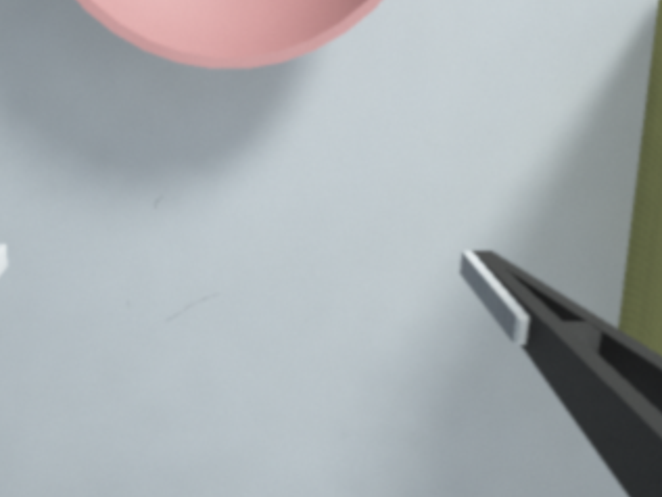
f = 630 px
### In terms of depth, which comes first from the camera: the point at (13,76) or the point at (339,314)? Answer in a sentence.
Comparing how far the point at (13,76) and the point at (339,314) are from the camera, the nearer is the point at (13,76).

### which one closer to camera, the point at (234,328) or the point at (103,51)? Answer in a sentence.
Comparing the point at (234,328) and the point at (103,51), the smaller distance from the camera belongs to the point at (103,51).

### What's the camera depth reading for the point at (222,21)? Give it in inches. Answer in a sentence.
The distance from the camera to the point at (222,21) comes out to 6.5in.

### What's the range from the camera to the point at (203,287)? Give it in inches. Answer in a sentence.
By my estimate, the point at (203,287) is 8.6in from the camera.

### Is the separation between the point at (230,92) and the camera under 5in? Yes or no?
No.

